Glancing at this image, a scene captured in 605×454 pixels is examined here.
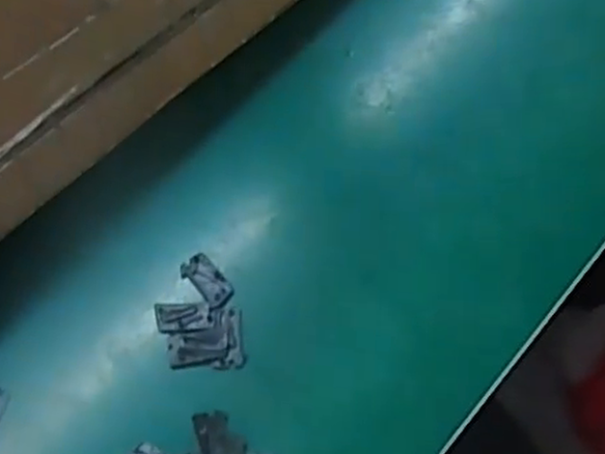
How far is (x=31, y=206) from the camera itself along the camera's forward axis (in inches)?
16.81

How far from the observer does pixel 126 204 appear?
0.481 m

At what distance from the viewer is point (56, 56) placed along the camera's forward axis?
0.372 meters

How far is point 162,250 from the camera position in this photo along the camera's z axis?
0.504m

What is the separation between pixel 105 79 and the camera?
0.416 metres

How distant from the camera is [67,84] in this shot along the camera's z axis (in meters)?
0.391

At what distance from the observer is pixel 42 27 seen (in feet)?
1.161

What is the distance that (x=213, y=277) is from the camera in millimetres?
429
